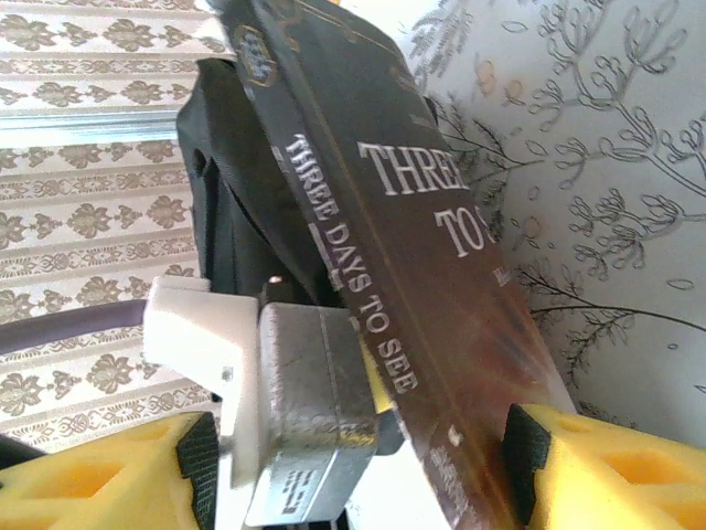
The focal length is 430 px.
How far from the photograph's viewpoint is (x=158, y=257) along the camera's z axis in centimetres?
81.6

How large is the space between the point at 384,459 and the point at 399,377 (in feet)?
1.077

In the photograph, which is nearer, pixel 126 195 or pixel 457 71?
pixel 457 71

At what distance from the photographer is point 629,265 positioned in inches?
5.39

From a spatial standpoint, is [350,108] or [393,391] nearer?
[393,391]

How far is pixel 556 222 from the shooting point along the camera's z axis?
161 millimetres

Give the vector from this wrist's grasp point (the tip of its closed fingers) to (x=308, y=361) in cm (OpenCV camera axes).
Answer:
(-1.2, -1.4, 0.4)

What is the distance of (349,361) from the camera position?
10.2 centimetres

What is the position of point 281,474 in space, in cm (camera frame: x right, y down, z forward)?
(-1.6, 4.5, 9.2)

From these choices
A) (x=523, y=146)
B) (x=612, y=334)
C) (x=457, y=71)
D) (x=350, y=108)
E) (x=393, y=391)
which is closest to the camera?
(x=393, y=391)

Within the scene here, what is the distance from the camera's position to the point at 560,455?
70 millimetres

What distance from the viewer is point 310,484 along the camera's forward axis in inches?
3.89

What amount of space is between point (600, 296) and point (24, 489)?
0.160m

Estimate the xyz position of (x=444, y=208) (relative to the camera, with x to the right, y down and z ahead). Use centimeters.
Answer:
(2.6, -1.7, 12.7)

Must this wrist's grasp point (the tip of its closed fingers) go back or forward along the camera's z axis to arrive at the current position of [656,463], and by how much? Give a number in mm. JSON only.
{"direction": "back", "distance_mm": 25}

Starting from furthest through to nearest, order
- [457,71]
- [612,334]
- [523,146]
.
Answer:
1. [457,71]
2. [523,146]
3. [612,334]

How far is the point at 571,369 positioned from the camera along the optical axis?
0.544 feet

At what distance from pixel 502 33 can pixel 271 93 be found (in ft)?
0.396

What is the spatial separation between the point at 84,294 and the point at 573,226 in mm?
830

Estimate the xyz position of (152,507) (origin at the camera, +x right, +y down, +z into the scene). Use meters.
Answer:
(-0.032, 0.038, 0.066)

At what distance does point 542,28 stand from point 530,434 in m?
0.141

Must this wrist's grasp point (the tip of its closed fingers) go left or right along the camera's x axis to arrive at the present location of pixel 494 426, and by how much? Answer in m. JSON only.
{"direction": "right", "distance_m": 0.030}

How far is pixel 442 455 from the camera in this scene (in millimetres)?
85

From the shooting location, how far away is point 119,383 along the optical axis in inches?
29.27

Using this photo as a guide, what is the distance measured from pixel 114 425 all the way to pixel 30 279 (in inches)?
11.49

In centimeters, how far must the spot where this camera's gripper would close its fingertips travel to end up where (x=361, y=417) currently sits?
0.2

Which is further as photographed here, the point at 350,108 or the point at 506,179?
the point at 506,179
